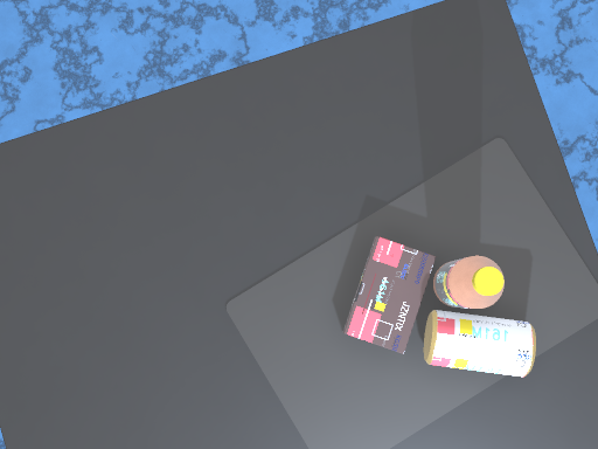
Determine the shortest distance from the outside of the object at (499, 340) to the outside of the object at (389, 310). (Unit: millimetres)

14

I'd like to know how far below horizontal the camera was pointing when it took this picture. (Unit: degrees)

85

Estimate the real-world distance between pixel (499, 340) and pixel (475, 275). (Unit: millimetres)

144

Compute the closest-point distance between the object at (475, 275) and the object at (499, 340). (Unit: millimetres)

6

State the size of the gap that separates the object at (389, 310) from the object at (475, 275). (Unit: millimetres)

9

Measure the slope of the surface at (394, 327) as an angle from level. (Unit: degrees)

0

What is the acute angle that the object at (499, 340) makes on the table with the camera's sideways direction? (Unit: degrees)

7

